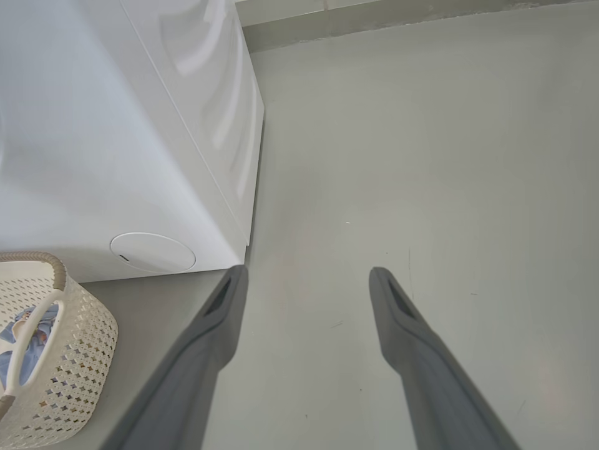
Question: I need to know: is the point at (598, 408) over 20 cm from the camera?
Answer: yes

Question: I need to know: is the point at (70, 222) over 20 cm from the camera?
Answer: yes

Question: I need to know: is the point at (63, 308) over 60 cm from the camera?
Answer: no

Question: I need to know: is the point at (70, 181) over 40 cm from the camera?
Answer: no

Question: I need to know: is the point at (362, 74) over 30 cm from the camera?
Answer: yes

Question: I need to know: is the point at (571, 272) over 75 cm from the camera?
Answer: no

